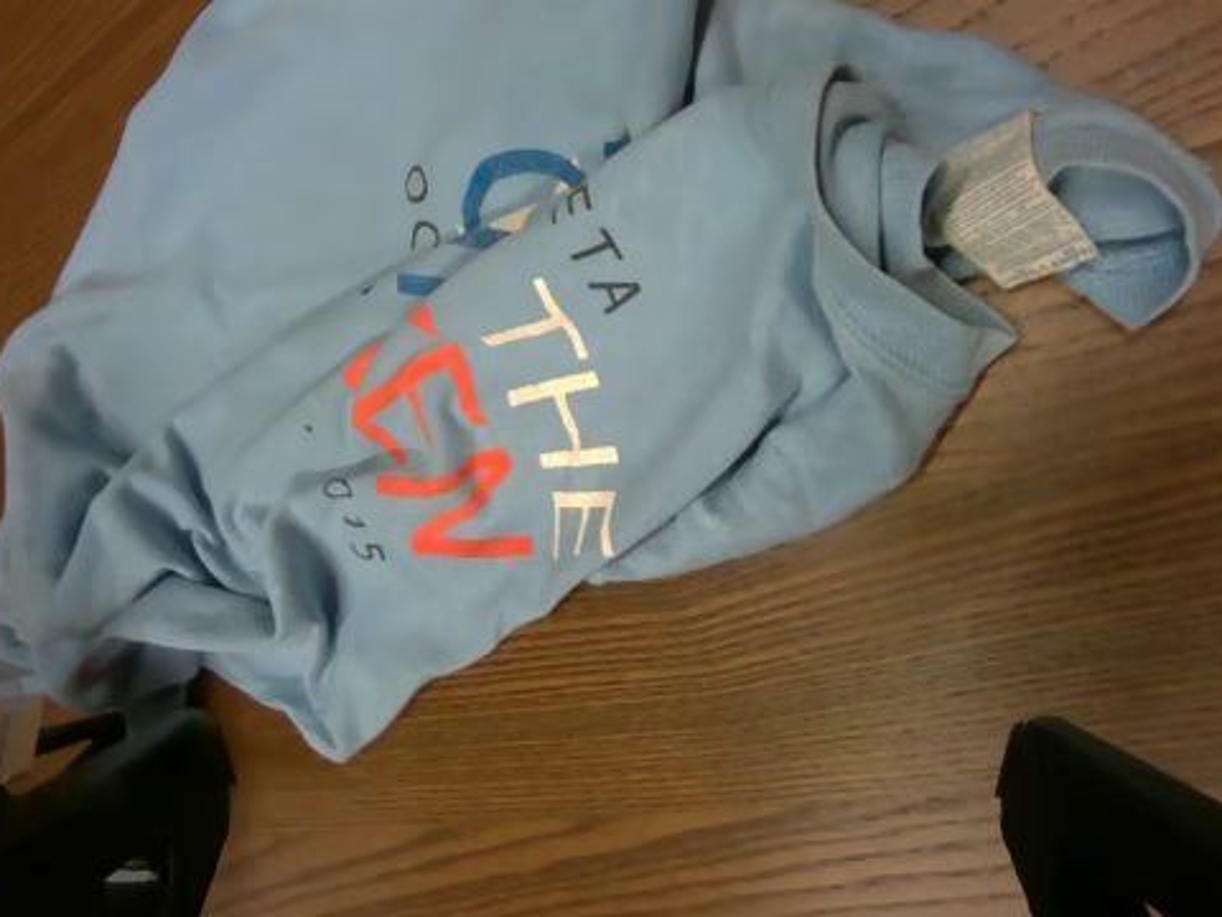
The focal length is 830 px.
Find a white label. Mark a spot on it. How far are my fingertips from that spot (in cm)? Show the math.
Where the fingertips would meet: at (612, 758), depth ≈ 9.5 cm
White label: at (1009, 225), depth ≈ 20.0 cm
Ahead = object depth - fingertip depth = 20.0 - 9.5 = 10.5 cm
Right of the fingertips ≈ 9.7 cm
Down from the fingertips ≈ -9.1 cm
Distance = √(ahead² + right² + down²) = √(10.5² + 9.7² + (-9.1)²) = 16.9 cm
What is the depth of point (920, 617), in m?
0.248
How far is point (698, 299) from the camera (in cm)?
23.1
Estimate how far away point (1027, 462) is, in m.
0.229
